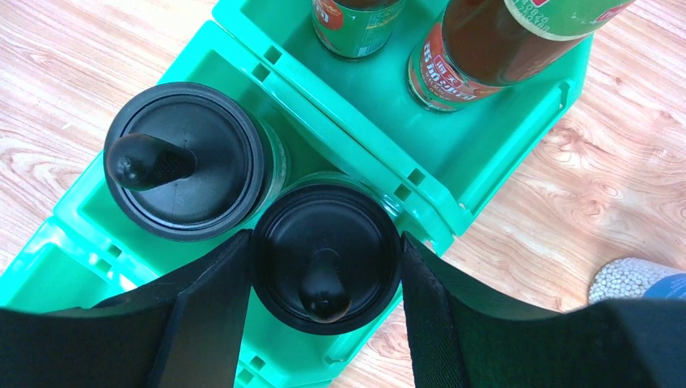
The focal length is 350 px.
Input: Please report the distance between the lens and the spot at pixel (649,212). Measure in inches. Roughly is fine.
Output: 10
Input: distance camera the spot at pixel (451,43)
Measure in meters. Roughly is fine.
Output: 0.15
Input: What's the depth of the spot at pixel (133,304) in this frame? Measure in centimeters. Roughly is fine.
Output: 7
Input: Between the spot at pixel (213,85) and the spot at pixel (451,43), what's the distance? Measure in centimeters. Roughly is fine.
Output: 12
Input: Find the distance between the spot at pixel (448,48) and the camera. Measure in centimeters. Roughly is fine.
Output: 16
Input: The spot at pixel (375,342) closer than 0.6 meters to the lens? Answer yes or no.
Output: yes
